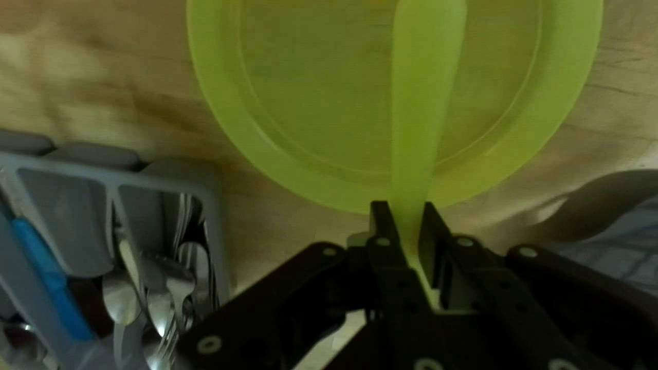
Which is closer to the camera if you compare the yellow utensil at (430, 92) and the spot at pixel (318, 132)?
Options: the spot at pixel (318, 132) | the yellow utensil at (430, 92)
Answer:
the yellow utensil at (430, 92)
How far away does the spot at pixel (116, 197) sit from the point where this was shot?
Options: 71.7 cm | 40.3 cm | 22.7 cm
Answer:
22.7 cm
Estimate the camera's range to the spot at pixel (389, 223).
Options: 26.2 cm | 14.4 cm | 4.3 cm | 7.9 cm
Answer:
14.4 cm
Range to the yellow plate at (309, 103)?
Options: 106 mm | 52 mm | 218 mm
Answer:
218 mm
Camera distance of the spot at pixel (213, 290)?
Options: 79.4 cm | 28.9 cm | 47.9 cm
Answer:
28.9 cm
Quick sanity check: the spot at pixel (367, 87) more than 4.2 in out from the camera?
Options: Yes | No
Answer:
Yes
